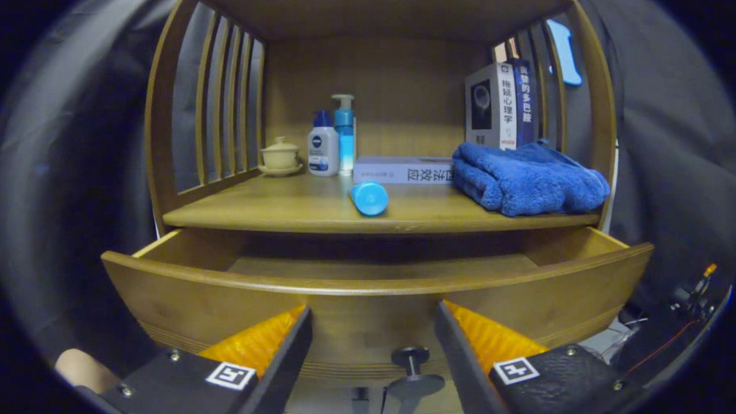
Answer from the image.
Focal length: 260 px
From this vantage point, how far off is the flat book located at x=402, y=170? Roughly is fine.
399 mm
Which sits further from the lens, the lidded cup located at x=280, y=154 or the dark round knob located at x=414, y=356?
the lidded cup
camera to the countertop located at x=305, y=211 distance pls
Roughly is fine.
263 mm
Measured from the camera, is the blue tube located at x=368, y=197 farther than the blue pump bottle located at x=344, y=130? Reply YES or NO.
NO
